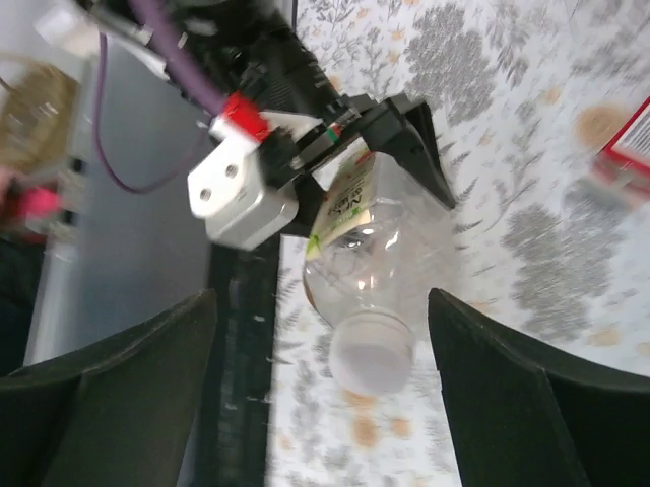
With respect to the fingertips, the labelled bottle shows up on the right side of the frame.
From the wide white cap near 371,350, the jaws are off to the left as seen in the photo.
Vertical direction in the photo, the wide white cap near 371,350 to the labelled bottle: up.
